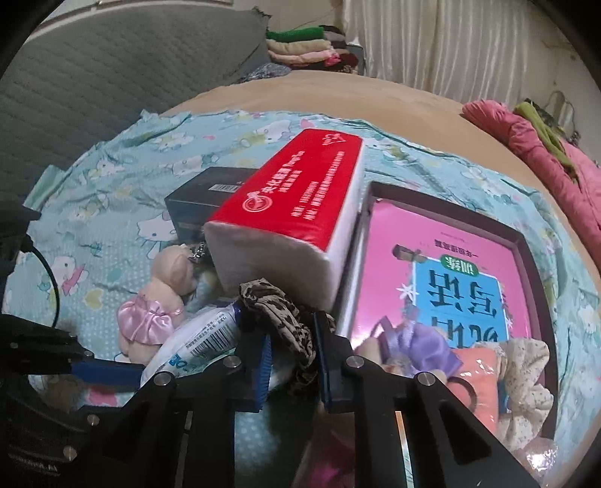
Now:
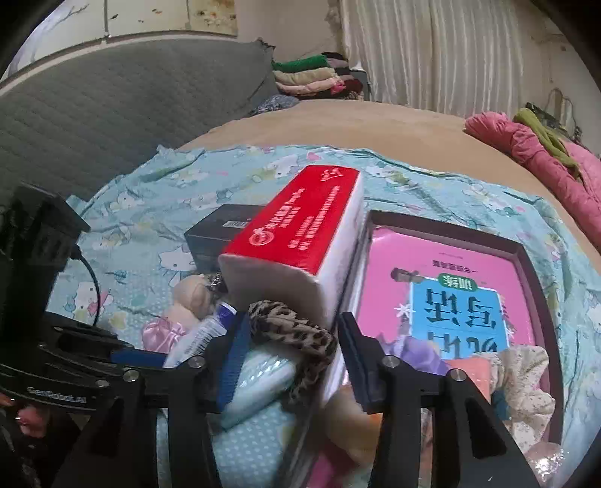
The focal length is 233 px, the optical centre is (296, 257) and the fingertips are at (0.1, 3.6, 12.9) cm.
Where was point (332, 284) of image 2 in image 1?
[339, 261]
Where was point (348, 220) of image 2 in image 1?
[355, 189]
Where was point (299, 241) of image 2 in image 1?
[303, 208]
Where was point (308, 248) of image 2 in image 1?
[315, 218]
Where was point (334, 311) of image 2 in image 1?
[336, 291]
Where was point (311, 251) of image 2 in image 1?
[319, 222]
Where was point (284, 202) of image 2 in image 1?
[282, 164]
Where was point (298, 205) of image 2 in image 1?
[299, 169]
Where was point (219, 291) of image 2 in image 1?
[203, 264]
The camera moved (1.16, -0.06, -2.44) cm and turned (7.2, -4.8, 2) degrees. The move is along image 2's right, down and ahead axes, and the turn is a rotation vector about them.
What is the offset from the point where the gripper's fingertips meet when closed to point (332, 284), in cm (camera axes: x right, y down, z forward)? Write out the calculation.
Match in image 1: (339, 261)
Lens distortion: small
Corrected for the turn = (339, 261) rotated by (-7.2, 4.8, -2) degrees = (361, 289)
Parallax in x = 361 - 332 = 29 px
Pixels from centre = 361 - 296 = 65 px
Depth = (focal length · move right - pixels from centre · move ahead) / parallax = (233 · 1.16 - 65 · (-2.44)) / 29 = (270.28 - (-158.6)) / 29 = 428.88 / 29 = 14.8 cm
Right of the camera = (x - centre x) · depth / focal length = (332 - 296) · 14.8 / 233 = 2.3 cm
Down from the camera = (y - centre y) · depth / focal length = (284 - 257) · 14.8 / 233 = 1.7 cm
From the fingertips = (right, down, depth) - fingertips = (2.3, 1.7, 14.8) - (0.1, 3.6, 12.9) = (2.2, -1.9, 1.9) cm
Between the fingers? no
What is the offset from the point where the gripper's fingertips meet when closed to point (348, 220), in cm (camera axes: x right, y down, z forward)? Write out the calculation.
Match in image 1: (355, 189)
Lens distortion: small
Corrected for the turn = (355, 189) rotated by (-7.2, 4.8, -2) degrees = (372, 216)
Parallax in x = 372 - 348 = 24 px
Pixels from centre = 372 - 296 = 76 px
Depth = (focal length · move right - pixels from centre · move ahead) / parallax = (233 · 1.16 - 76 · (-2.44)) / 24 = (270.28 - (-185.44)) / 24 = 455.72 / 24 = 19.0 cm
Right of the camera ≈ 4.4 cm
Down from the camera ≈ -3.1 cm
From the fingertips = (right, down, depth) - fingertips = (4.4, -3.1, 19.0) - (0.1, 3.6, 12.9) = (4.3, -6.7, 6.1) cm
Between the fingers? no
